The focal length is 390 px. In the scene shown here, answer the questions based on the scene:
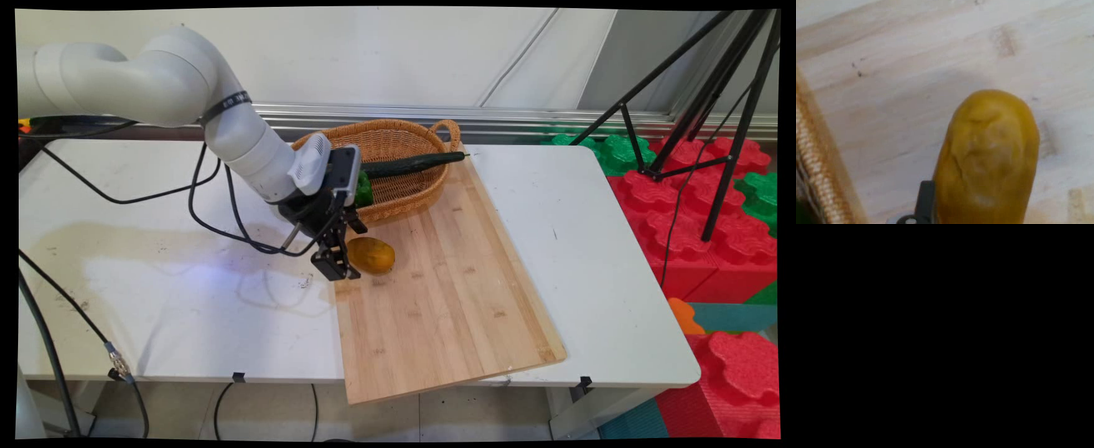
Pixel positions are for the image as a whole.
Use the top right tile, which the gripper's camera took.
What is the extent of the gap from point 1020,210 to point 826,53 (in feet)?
0.58

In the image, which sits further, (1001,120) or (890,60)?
(890,60)

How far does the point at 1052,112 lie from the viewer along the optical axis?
25.4 centimetres

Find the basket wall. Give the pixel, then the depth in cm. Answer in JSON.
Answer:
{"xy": [800, 144], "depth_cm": 19.2}

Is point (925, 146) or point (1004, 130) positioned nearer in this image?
point (1004, 130)

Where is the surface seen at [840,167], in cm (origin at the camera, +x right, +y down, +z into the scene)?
(-7.1, 3.8, 26.6)

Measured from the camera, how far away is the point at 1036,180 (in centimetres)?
24.7

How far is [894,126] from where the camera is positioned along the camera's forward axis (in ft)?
0.88

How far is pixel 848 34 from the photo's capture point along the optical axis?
0.28 metres

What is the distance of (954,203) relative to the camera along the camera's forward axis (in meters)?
0.20

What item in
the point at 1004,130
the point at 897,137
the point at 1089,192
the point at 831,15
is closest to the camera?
the point at 1004,130

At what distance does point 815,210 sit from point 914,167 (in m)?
0.07

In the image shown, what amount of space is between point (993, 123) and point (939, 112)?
2.72 inches

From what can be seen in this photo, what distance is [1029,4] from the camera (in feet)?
0.89

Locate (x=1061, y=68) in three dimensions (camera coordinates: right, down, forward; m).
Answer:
(0.077, -0.029, 0.260)

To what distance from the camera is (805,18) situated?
29.2 centimetres

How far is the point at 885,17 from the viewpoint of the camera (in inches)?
11.17

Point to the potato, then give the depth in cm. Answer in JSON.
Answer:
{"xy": [986, 162], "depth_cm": 19.6}

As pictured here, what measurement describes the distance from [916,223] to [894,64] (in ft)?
0.55
